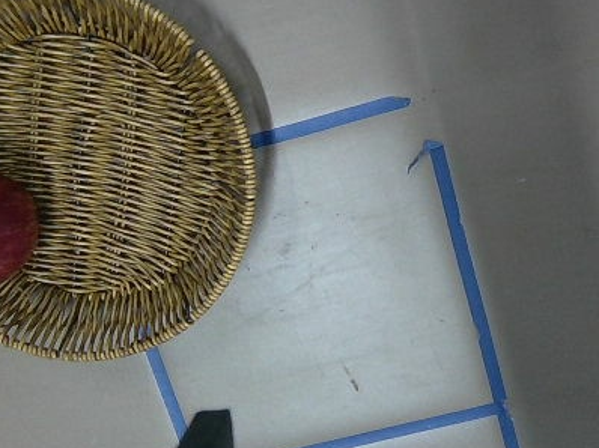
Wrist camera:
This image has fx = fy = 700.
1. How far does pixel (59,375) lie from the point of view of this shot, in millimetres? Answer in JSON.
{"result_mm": 532}
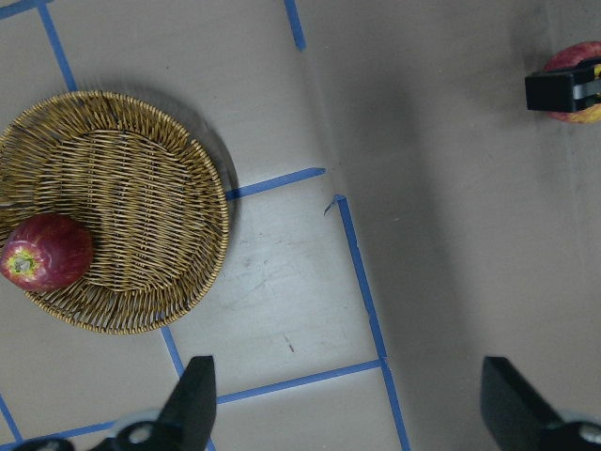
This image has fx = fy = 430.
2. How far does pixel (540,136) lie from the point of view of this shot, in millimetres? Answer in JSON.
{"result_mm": 447}
